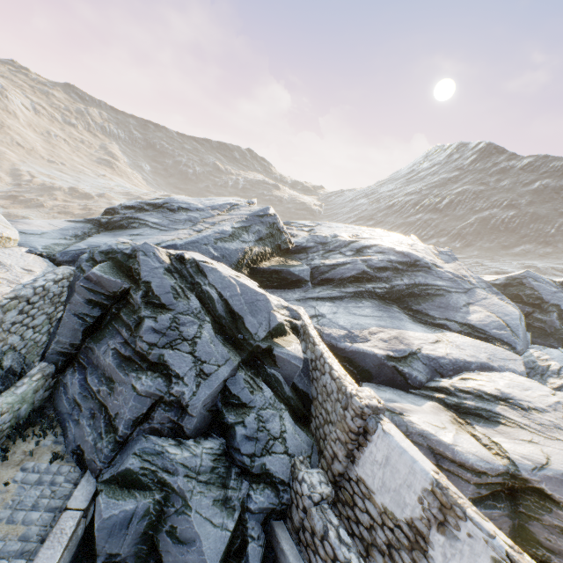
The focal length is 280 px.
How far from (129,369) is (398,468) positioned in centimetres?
626

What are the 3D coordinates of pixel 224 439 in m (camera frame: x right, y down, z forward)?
(-1.38, 3.83, 6.82)

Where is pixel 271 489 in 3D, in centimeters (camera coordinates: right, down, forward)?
(-23, 482, 652)

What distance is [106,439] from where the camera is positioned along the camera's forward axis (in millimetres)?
6352

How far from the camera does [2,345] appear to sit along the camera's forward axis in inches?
277

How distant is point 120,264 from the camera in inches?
339

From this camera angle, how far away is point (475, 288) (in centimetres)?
1730

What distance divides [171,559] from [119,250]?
782cm

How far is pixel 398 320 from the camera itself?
13.4 metres

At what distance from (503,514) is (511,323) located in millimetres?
11247

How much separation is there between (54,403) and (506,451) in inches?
471

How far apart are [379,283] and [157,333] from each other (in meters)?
12.1

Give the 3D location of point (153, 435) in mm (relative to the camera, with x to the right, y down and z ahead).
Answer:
(-2879, 3453, 6332)

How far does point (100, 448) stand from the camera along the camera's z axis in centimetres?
621

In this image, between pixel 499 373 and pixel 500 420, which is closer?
pixel 500 420

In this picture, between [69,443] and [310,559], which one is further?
[69,443]

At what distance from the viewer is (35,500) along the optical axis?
220 inches

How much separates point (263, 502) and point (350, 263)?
12.2m

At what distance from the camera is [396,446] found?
5473 mm

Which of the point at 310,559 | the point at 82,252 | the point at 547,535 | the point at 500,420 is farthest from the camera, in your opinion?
the point at 82,252

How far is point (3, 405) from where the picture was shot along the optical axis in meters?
6.38

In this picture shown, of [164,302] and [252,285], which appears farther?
[252,285]

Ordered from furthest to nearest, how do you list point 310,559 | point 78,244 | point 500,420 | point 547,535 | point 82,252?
point 78,244 > point 82,252 > point 500,420 > point 547,535 > point 310,559
